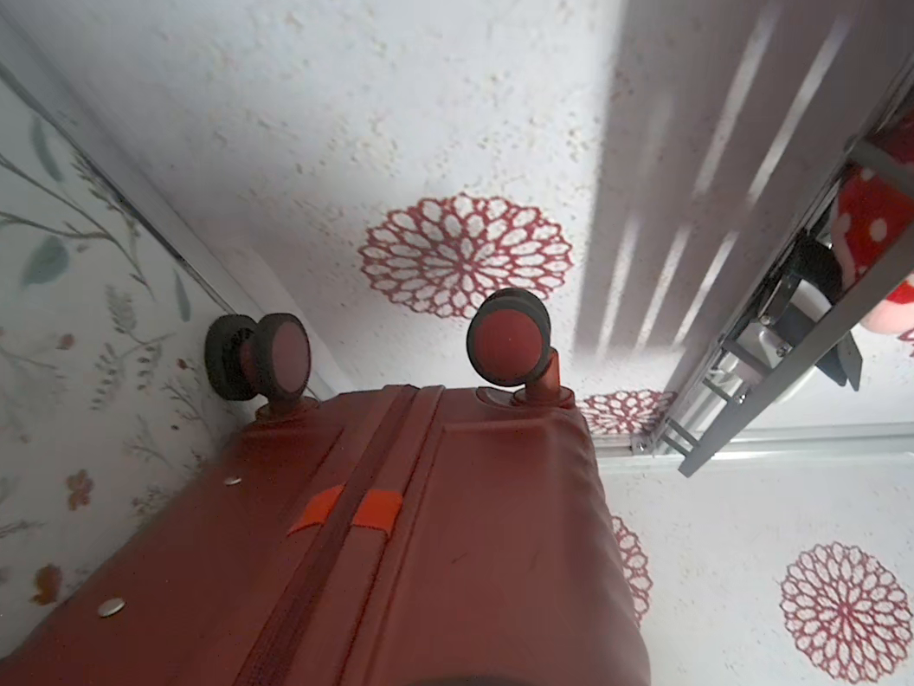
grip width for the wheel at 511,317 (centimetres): 4.9
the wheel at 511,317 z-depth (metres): 0.340
